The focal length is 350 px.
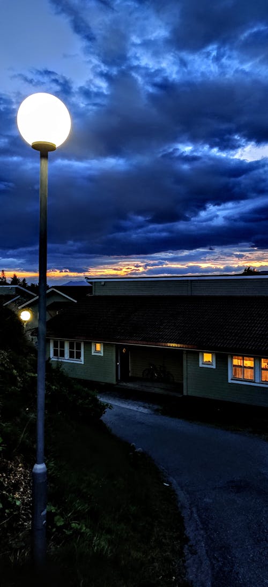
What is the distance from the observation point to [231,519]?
7.10 metres

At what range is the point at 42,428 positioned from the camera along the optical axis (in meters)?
3.68

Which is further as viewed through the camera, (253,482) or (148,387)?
(148,387)

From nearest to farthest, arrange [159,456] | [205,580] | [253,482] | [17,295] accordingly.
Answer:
1. [205,580]
2. [253,482]
3. [159,456]
4. [17,295]

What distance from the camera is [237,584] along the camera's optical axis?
5.28 metres

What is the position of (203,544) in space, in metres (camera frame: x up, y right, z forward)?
(-4.53, 1.26, 6.25)

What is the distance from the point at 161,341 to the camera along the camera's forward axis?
17.5 metres

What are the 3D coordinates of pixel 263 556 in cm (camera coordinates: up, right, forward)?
(-449, 221, 593)

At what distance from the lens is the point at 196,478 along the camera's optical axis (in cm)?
895

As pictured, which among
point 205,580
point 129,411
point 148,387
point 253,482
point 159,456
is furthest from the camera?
point 148,387

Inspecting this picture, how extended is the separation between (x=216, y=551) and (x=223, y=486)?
2.60 metres

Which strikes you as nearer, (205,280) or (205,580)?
(205,580)

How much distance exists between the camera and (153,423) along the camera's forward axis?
13594 mm

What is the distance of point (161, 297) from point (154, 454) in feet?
44.0

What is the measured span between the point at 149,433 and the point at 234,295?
10919 millimetres

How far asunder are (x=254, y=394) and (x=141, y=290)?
36.4 feet

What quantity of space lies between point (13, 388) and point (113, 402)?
358 inches

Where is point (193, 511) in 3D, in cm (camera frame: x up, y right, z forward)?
(-466, 126, 741)

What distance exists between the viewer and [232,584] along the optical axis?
5.28 m

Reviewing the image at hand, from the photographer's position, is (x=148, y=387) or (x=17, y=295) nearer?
(x=148, y=387)

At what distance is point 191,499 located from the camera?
793 centimetres

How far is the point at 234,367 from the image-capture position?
625 inches

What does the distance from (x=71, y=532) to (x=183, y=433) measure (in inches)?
333
